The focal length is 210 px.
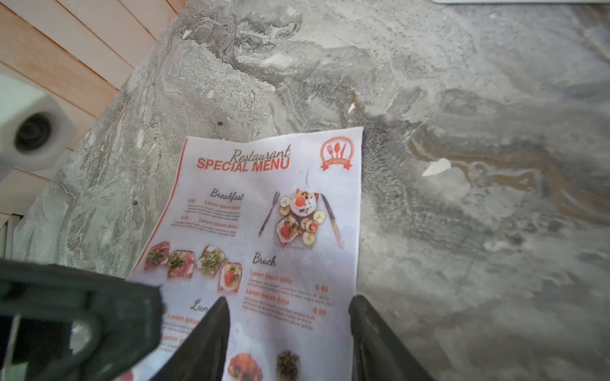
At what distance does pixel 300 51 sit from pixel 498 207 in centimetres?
17.5

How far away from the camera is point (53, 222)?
28.7cm

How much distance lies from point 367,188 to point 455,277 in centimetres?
5.2

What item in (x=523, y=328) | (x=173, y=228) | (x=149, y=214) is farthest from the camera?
(x=149, y=214)

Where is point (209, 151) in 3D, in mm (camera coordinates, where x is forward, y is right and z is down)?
(192, -75, -31)

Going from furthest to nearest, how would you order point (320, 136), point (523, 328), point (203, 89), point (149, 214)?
1. point (203, 89)
2. point (149, 214)
3. point (320, 136)
4. point (523, 328)

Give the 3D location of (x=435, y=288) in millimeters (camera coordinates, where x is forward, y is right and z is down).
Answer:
(89, 60, 39)

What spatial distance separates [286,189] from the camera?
141 millimetres

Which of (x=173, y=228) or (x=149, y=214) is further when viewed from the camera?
(x=149, y=214)

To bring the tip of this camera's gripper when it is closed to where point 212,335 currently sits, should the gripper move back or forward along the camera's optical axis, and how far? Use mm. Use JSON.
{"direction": "back", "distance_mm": 17}

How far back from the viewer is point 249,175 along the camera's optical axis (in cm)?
15.9

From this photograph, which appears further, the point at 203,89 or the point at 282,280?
the point at 203,89

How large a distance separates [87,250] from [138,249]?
8.8 centimetres

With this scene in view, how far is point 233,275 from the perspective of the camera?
133 millimetres

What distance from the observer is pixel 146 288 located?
6.8 cm

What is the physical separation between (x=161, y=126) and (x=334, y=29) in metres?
0.213

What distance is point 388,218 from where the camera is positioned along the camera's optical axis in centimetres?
10.7

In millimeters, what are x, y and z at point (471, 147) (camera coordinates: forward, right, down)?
(102, 86, -18)

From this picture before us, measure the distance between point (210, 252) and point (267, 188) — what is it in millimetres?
57

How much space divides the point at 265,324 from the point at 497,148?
0.455 ft

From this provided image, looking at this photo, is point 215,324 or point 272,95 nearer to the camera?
point 215,324

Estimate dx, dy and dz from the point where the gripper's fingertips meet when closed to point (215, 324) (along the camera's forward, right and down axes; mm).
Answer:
(-14, -30, -2)

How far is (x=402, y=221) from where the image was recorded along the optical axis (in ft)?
0.339

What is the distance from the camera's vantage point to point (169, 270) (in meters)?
0.157

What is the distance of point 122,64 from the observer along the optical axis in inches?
15.92

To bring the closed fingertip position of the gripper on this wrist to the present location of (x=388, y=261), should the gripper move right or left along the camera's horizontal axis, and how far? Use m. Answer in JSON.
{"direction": "right", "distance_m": 0.044}

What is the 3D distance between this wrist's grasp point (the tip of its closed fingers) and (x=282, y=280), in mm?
25
